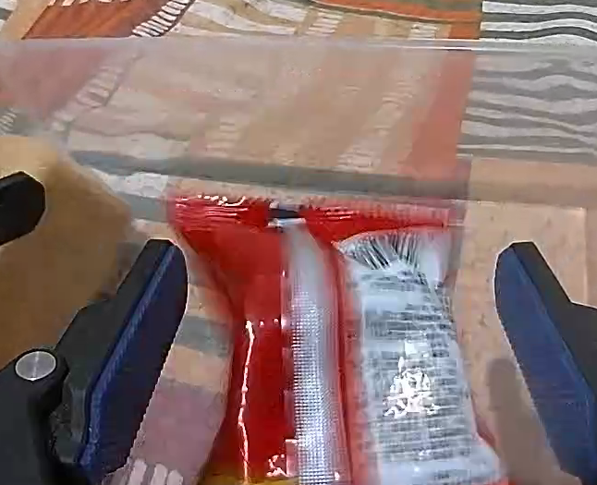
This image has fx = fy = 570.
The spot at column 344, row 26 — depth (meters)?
0.359 m

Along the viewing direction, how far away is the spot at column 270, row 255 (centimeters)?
16.8 cm

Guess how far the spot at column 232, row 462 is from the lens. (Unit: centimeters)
14.2 cm

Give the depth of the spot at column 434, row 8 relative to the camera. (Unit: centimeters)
36.1 cm

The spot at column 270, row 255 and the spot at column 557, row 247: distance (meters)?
0.101 m

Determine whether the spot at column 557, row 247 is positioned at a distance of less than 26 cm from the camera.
yep

